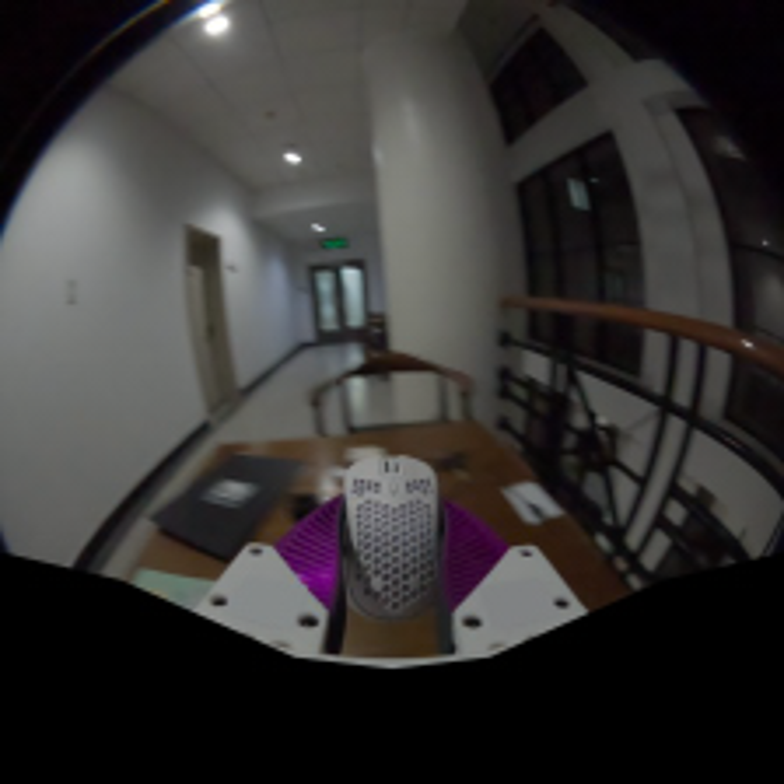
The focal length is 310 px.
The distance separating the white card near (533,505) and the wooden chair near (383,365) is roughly 1.076 meters.
